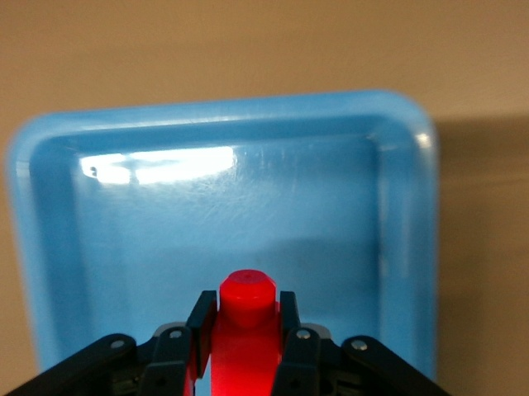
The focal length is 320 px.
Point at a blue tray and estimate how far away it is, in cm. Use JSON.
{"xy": [142, 204], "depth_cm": 23.0}
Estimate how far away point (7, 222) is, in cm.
23.8
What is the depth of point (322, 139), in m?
0.220
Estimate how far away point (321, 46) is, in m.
0.212
